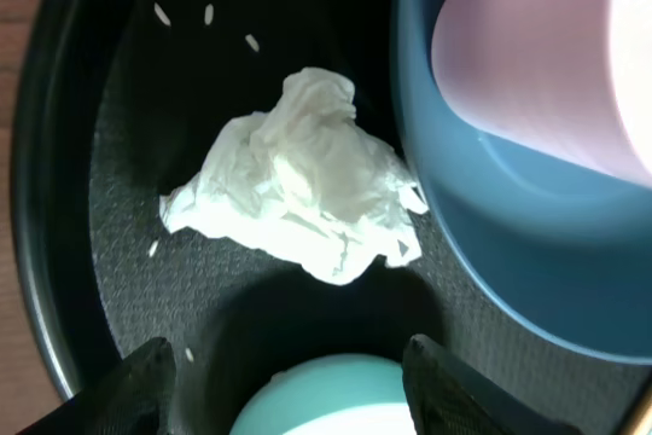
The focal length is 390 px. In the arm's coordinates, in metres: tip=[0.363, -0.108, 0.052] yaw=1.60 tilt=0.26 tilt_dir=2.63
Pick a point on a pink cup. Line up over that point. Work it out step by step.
Pink cup: at (554, 67)
Where the gripper would land: (267, 271)
Error right in the picture ≈ 0.046 m
Error up in the picture ≈ 0.066 m
Picture right, in the arm's axes = (cos(yaw), sin(yaw)) = (cos(1.60), sin(1.60)) = (-0.029, 1.000)
Picture up, in the arm's axes = (-sin(yaw), cos(yaw)) = (-1.000, -0.029)
Move = error right × picture right + error up × picture up = 0.046 × (-0.029, 1.000) + 0.066 × (-1.000, -0.029) = (-0.067, 0.044) m
Goal = tip + move = (0.363, -0.108) + (-0.067, 0.044) = (0.296, -0.064) m
Distance to move = √((-0.067)² + 0.044²) = 0.080 m
Already lined up (within 0.02 m)? 0.080 ≥ 0.02, so no
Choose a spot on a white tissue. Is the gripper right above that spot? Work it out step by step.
White tissue: at (300, 191)
Where the gripper would land: (267, 271)
Error right in the picture ≈ 0.008 m
Error up in the picture ≈ 0.035 m
Picture right, in the arm's axes = (cos(yaw), sin(yaw)) = (cos(1.60), sin(1.60)) = (-0.029, 1.000)
Picture up, in the arm's axes = (-sin(yaw), cos(yaw)) = (-1.000, -0.029)
Move = error right × picture right + error up × picture up = 0.008 × (-0.029, 1.000) + 0.035 × (-1.000, -0.029) = (-0.035, 0.007) m
Goal = tip + move = (0.363, -0.108) + (-0.035, 0.007) = (0.328, -0.101) m
Distance to move = √((-0.035)² + 0.007²) = 0.036 m
Lined up (within 0.02 m)? 0.036 ≥ 0.02, so no
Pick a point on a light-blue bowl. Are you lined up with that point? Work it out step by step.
Light-blue bowl: at (559, 233)
Where the gripper would land: (267, 271)
Error right in the picture ≈ 0.118 m
Error up in the picture ≈ 0.014 m
Picture right, in the arm's axes = (cos(yaw), sin(yaw)) = (cos(1.60), sin(1.60)) = (-0.029, 1.000)
Picture up, in the arm's axes = (-sin(yaw), cos(yaw)) = (-1.000, -0.029)
Move = error right × picture right + error up × picture up = 0.118 × (-0.029, 1.000) + 0.014 × (-1.000, -0.029) = (-0.017, 0.118) m
Goal = tip + move = (0.363, -0.108) + (-0.017, 0.118) = (0.346, 0.010) m
Distance to move = √((-0.017)² + 0.118²) = 0.119 m
Lined up (within 0.02 m)? 0.119 ≥ 0.02, so no
